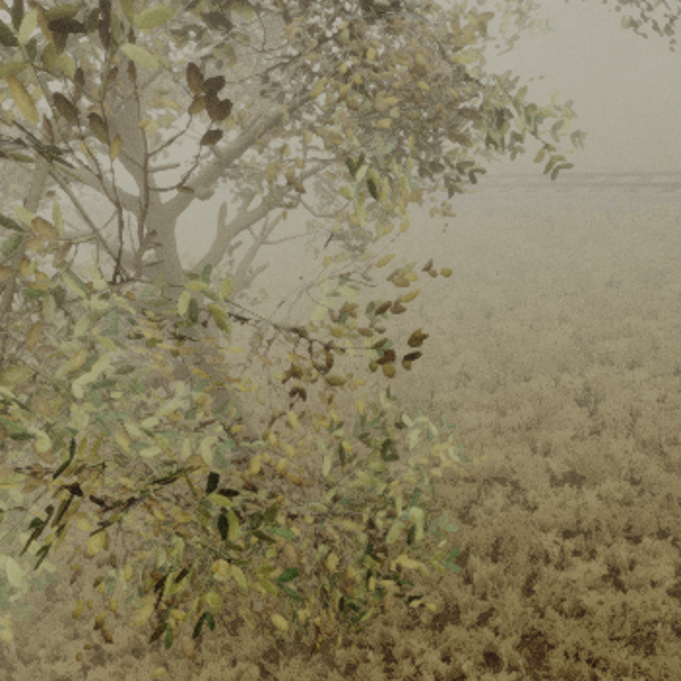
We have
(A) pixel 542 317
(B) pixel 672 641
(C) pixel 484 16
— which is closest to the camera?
(C) pixel 484 16

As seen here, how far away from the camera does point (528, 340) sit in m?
14.5

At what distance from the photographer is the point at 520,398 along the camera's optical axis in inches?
495

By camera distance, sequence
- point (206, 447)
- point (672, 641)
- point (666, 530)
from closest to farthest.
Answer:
point (206, 447) < point (672, 641) < point (666, 530)

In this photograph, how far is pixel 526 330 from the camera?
48.5 feet

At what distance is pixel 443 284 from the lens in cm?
1885

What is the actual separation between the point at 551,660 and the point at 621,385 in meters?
6.66

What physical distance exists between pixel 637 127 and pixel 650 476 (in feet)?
99.5

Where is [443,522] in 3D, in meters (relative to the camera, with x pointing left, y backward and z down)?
(-0.88, -5.30, 1.60)

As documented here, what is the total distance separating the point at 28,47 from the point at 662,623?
8.93m

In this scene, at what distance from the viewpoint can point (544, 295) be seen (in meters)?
17.6

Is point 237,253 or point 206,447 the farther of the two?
point 237,253

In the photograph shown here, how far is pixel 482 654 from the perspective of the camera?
7.47 m

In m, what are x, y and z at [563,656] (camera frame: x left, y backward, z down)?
(-2.65, -7.21, 3.79)

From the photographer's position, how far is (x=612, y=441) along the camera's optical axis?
34.3 feet

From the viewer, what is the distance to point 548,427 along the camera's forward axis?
1157 centimetres

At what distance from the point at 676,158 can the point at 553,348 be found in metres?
19.0

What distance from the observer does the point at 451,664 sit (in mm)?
7416

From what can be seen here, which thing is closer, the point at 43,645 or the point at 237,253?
the point at 43,645

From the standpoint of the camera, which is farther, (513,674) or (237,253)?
(237,253)

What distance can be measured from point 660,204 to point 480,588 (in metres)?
17.1

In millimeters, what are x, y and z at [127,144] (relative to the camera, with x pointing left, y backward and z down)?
(2662, -7832, -2402)
